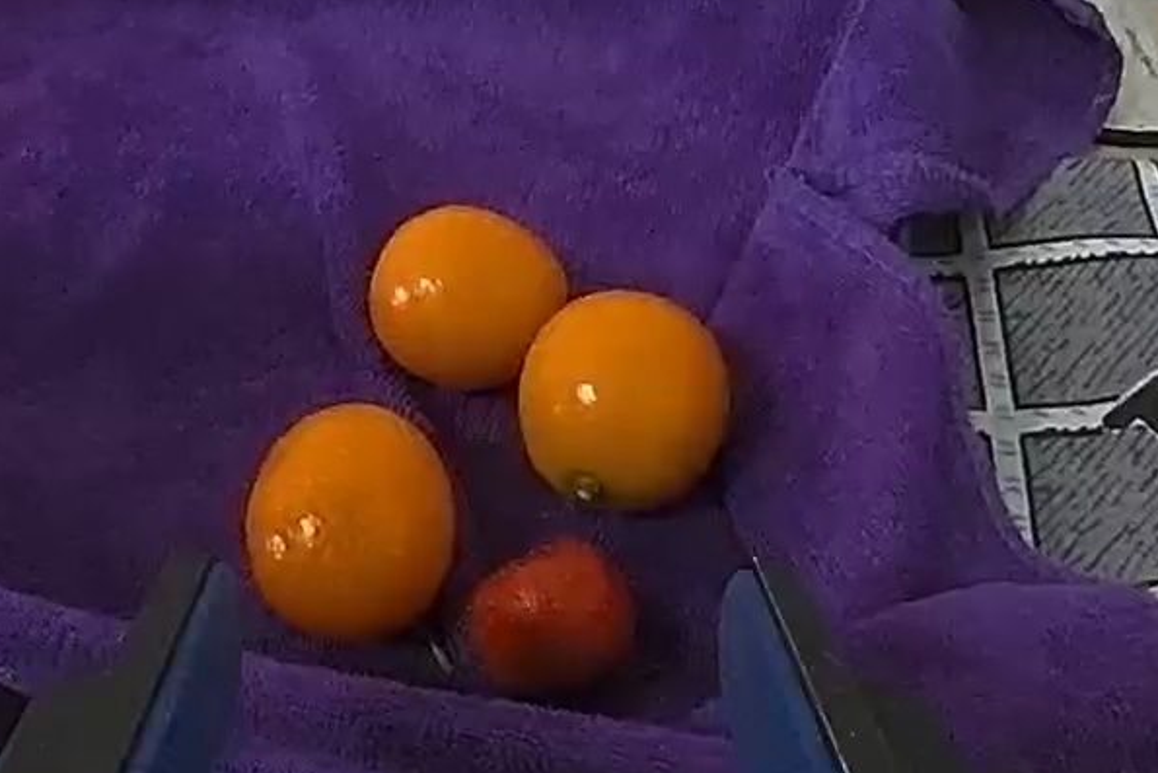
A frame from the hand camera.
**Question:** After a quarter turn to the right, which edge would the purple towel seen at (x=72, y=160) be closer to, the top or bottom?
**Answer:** top

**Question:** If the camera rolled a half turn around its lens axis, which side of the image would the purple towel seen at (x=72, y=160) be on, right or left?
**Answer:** right

